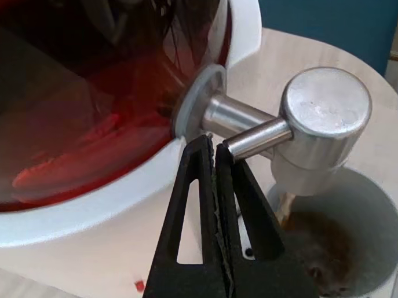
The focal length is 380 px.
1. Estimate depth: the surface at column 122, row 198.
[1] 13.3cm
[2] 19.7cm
[1] 13.3cm
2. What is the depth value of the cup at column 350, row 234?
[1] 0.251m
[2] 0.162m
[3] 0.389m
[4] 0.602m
[1] 0.251m
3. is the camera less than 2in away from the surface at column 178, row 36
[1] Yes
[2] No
[2] No
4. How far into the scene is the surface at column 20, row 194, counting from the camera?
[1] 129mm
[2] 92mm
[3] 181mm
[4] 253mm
[1] 129mm
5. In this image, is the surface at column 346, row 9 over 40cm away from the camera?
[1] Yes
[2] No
[1] Yes
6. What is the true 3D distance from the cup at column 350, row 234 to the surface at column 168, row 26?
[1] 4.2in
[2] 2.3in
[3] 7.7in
[3] 7.7in
